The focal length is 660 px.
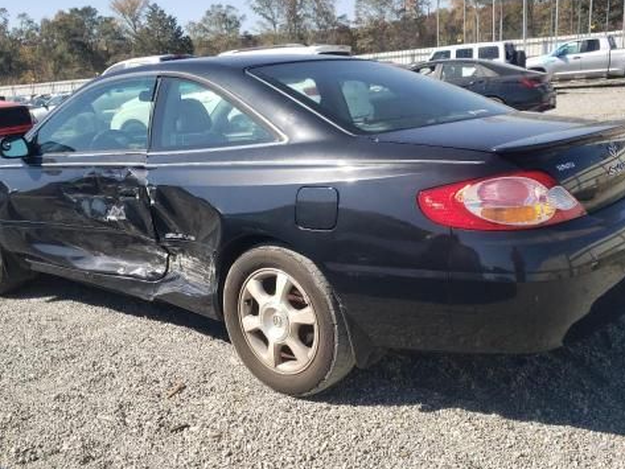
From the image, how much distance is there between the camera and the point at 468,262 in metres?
2.46

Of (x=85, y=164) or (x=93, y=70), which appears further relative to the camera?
(x=93, y=70)

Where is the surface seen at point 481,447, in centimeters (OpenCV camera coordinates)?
(67, 84, 264)

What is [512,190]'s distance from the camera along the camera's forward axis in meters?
2.46

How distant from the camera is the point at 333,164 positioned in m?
2.77

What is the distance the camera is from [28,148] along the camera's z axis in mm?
4269

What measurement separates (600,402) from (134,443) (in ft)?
6.63

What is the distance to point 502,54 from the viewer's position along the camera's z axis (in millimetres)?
22392

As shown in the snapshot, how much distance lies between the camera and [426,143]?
8.90 ft

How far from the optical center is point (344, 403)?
120 inches

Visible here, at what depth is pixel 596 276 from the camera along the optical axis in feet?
8.32

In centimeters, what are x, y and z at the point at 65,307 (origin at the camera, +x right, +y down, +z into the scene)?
(-172, 50, 455)

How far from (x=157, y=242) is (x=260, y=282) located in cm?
74

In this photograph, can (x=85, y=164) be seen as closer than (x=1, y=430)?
No

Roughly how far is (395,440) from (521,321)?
2.37ft

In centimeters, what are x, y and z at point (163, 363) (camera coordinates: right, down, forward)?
(-81, 70, 355)

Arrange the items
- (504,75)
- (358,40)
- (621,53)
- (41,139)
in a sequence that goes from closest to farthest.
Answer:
(41,139) → (504,75) → (621,53) → (358,40)

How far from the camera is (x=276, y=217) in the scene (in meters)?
2.88

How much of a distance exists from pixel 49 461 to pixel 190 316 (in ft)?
5.25

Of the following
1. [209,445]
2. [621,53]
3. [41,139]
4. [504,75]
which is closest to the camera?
[209,445]

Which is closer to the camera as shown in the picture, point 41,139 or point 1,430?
point 1,430

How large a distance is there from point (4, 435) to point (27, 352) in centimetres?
96

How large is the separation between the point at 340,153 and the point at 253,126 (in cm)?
57
